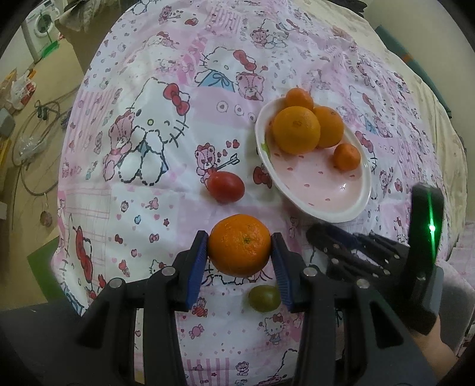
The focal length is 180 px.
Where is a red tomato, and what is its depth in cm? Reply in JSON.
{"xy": [225, 186], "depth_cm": 17.5}
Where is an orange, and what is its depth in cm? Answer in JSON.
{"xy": [240, 240], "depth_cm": 10.6}
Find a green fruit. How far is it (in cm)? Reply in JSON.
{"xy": [264, 298], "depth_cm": 15.2}
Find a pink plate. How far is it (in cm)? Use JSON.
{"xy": [330, 194], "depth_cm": 23.3}
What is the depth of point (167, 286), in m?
0.067
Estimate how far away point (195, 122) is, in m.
0.200
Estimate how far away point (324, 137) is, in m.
0.229
